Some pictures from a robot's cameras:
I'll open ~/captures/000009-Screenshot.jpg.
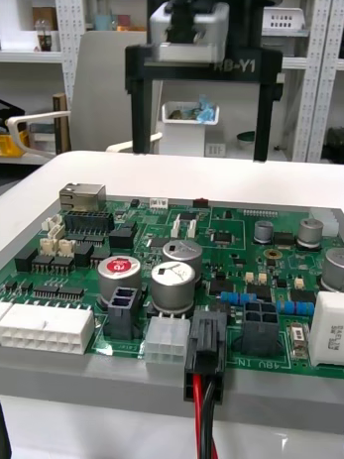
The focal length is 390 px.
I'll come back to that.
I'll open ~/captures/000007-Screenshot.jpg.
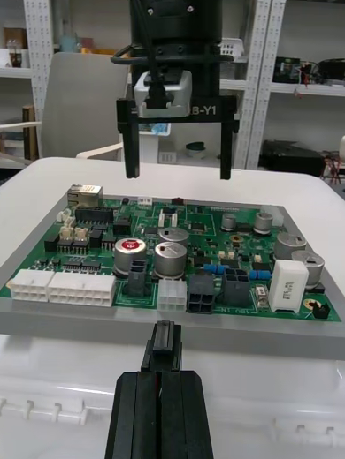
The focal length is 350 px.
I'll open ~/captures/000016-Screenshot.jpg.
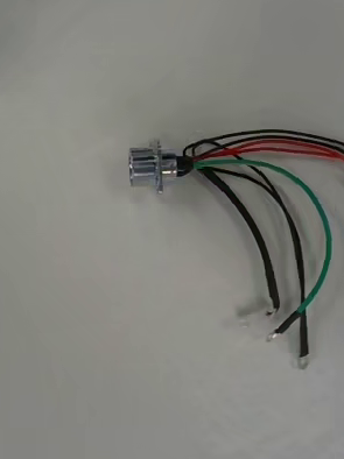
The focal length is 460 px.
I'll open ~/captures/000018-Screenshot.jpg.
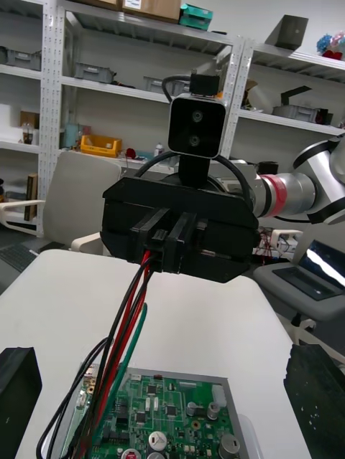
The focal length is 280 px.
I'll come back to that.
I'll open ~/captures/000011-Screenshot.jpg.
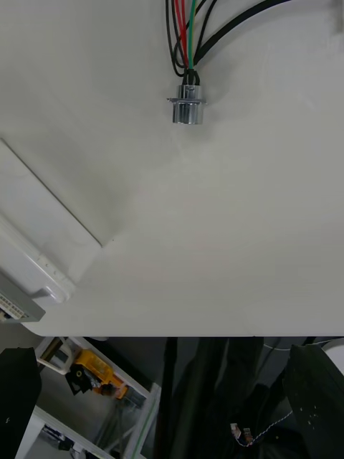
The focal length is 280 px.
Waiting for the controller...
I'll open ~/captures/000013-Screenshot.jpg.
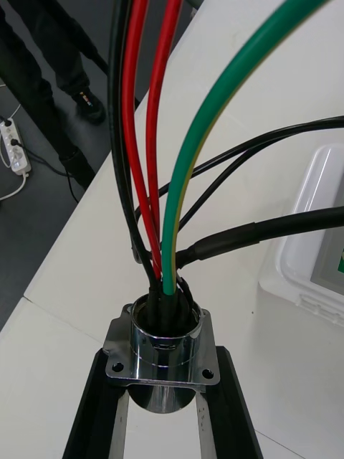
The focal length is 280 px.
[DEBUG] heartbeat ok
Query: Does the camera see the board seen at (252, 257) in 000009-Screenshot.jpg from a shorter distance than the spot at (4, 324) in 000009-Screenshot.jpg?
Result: No.
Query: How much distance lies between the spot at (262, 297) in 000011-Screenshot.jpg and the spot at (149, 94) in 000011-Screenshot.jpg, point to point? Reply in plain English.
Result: I get 0.3 m.
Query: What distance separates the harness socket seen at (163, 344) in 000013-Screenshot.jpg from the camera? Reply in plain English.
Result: It's about 0.1 m away.
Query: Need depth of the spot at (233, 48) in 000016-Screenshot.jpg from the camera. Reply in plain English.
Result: Looks like 0.3 m.
